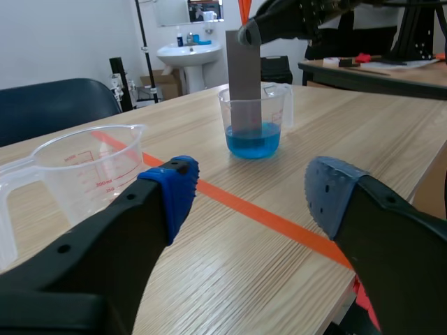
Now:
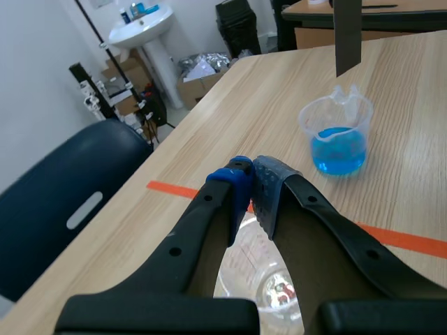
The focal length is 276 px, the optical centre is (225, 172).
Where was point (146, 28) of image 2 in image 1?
[192, 53]
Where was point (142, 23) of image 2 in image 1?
[191, 50]
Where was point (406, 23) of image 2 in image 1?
[391, 90]
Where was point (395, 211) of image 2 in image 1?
[267, 191]
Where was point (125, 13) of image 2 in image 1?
[181, 38]
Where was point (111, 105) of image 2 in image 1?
[133, 104]
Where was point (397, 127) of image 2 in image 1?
[322, 143]
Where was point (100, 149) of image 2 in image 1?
[75, 101]
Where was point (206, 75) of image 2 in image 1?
hidden
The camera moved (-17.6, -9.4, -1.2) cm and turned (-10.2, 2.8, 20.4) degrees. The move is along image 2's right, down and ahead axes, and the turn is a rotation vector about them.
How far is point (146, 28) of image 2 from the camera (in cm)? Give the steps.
In image 1: (192, 53)
Lens distortion: small
Without the rotation = (192, 53) rotated by (10.2, -2.8, -20.4) degrees = (122, 13)
Disparity in x = 122 - 146 = -24 px
Pixels from centre = 122 - 225 = -103 px
Depth = (focal length * move right - pixels from centre * move ahead) / disparity = (276 * (-17.6) - (-103) * (-1.2)) / (-24) = (-4857.6 - 123.6) / (-24) = -4981.2 / (-24) = 207.5 cm
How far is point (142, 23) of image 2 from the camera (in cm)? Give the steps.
In image 1: (191, 50)
Lens distortion: small
Without the rotation = (191, 50) rotated by (10.2, -2.8, -20.4) degrees = (119, 10)
Disparity in x = 119 - 142 = -23 px
Pixels from centre = 119 - 225 = -106 px
Depth = (focal length * move right - pixels from centre * move ahead) / disparity = (276 * (-17.6) - (-106) * (-1.2)) / (-23) = (-4857.6 - 127.2) / (-23) = -4984.8 / (-23) = 216.7 cm
